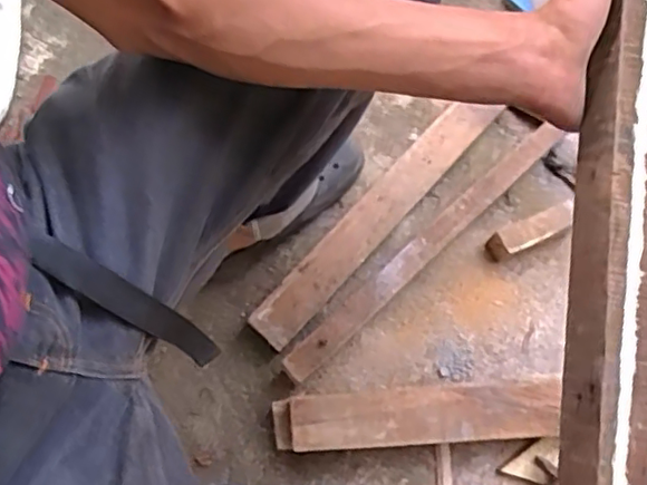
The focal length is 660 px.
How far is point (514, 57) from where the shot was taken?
0.405m

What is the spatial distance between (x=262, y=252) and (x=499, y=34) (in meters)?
0.557

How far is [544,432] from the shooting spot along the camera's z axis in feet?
2.554

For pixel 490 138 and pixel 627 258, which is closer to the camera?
pixel 627 258

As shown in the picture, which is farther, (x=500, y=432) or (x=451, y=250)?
(x=451, y=250)

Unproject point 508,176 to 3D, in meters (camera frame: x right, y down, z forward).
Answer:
(0.245, -0.088, 0.875)

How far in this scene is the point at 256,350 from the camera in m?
0.865

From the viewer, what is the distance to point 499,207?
93.8 centimetres

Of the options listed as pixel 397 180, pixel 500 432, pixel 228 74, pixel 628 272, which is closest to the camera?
pixel 628 272

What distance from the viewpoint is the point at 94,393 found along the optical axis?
464 mm

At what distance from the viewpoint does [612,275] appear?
15.56 inches

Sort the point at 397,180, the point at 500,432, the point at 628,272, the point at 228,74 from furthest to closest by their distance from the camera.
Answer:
the point at 397,180
the point at 500,432
the point at 228,74
the point at 628,272

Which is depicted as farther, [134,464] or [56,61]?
[56,61]

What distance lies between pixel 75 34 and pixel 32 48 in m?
0.067

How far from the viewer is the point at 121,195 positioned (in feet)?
1.566

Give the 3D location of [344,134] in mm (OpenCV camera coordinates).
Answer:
(22, -115, 691)

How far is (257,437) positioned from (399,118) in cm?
49.1

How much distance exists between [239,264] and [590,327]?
1.875ft

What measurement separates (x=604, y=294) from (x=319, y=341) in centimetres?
46.3

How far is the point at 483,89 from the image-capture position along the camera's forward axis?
1.370 ft

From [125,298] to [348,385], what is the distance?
1.500 ft

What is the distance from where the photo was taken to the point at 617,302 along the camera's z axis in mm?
393

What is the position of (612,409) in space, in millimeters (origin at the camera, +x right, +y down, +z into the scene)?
(165, 95, 382)
